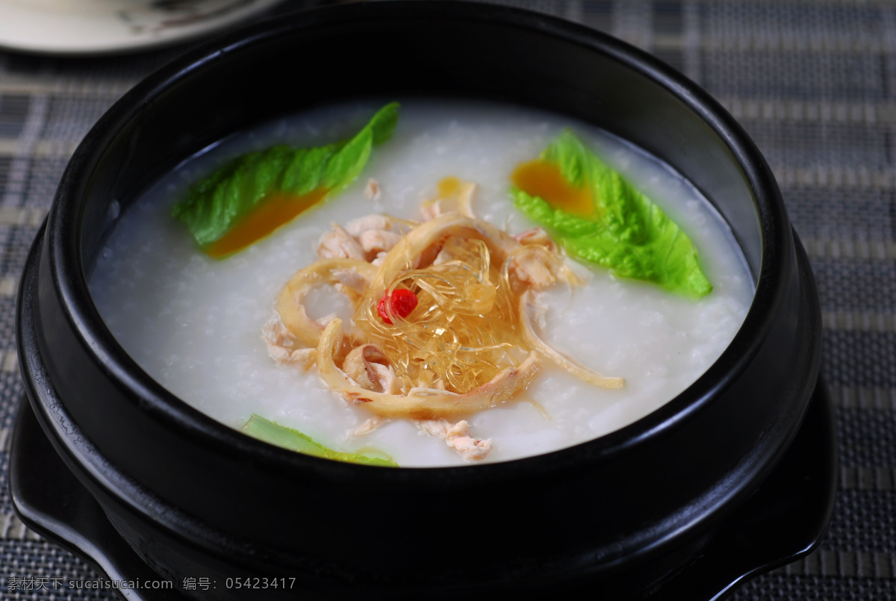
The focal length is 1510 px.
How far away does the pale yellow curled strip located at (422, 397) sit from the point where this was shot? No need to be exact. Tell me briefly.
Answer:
Around 31 cm.
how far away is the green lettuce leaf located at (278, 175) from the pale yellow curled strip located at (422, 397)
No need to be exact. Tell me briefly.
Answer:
Estimated: 8 cm.
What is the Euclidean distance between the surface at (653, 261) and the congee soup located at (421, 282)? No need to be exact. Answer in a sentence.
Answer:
My estimate is 5 cm.
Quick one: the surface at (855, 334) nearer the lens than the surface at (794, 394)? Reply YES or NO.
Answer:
NO
